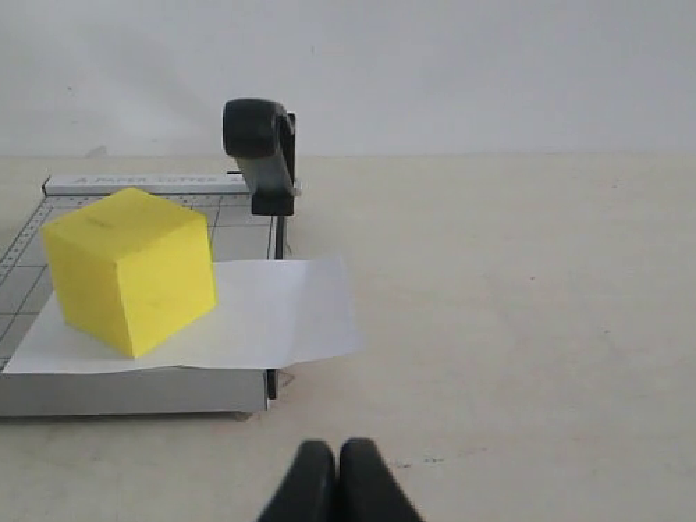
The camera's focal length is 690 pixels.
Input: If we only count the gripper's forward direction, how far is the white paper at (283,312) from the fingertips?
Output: About 27.1 cm.
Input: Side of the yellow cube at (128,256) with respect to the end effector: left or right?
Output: Left.
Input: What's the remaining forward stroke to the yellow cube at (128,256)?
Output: About 22.3 cm.
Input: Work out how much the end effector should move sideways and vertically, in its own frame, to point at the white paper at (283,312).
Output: 2.8 cm left, 6.9 cm down.
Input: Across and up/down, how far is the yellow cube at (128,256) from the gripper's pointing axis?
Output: 9.9 cm left, 2.1 cm down.
